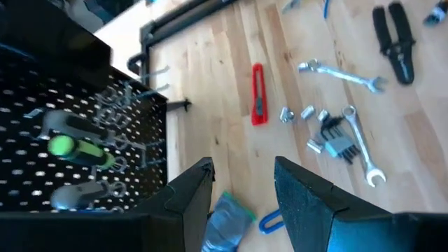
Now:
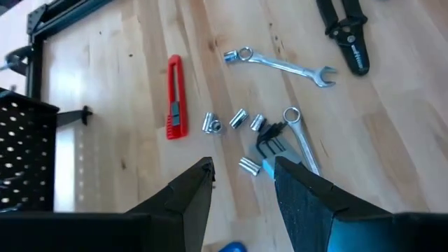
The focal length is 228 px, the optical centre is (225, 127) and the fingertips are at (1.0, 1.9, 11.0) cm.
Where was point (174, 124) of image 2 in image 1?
[258, 114]
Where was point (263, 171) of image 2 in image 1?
[325, 150]
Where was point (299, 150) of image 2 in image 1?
[353, 136]
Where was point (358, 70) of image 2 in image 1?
[405, 80]
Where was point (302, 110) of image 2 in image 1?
[357, 108]
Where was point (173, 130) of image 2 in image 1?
[256, 118]
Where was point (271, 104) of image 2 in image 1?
[332, 102]
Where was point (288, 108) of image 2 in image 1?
[346, 106]
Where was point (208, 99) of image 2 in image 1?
[283, 97]
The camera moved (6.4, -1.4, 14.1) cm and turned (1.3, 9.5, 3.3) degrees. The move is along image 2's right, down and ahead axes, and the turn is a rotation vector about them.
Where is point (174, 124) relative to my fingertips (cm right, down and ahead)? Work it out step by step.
Match in image 1: (258, 114)
Lens distortion: small
Without the rotation = (258, 114) rotated by (-1.3, -9.5, -3.3) degrees = (219, 119)
Parallax in x = 219 - 174 = 45 px
Pixels from centre = 219 - 225 = -6 px
Depth = (focal length · move right - pixels from centre · move ahead) / parallax = (228 · 6.4 - (-6) · 14.1) / 45 = (1459.2 - (-84.6)) / 45 = 1543.8 / 45 = 34.3 cm
Right of the camera = (x - centre x) · depth / focal length = (174 - 225) · 34.3 / 228 = -7.7 cm
Down from the camera = (y - centre y) · depth / focal length = (124 - 127) · 34.3 / 228 = -0.5 cm
From the fingertips = (right, down, depth) - fingertips = (-7.7, -0.5, 34.3) - (1.0, 1.9, 11.0) = (-8.7, -2.4, 23.3) cm
Between the fingers? no
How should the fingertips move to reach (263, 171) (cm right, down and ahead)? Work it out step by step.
Match in image 1: (325, 150)
Lens distortion: small
Without the rotation = (325, 150) rotated by (-1.3, -9.5, -3.3) degrees = (284, 149)
Parallax in y = 149 - 171 = -22 px
Pixels from centre = 149 - 127 = 22 px
Depth = (focal length · move down - pixels from centre · move ahead) / parallax = (228 · (-1.4) - 22 · 14.1) / (-22) = (-319.2 - 310.2) / (-22) = -629.4 / (-22) = 28.6 cm
Right of the camera = (x - centre x) · depth / focal length = (263 - 225) · 28.6 / 228 = 4.8 cm
Down from the camera = (y - centre y) · depth / focal length = (171 - 127) · 28.6 / 228 = 5.5 cm
From the fingertips = (right, down, depth) - fingertips = (4.8, 5.5, 28.6) - (1.0, 1.9, 11.0) = (3.8, 3.6, 17.6) cm
Between the fingers? no
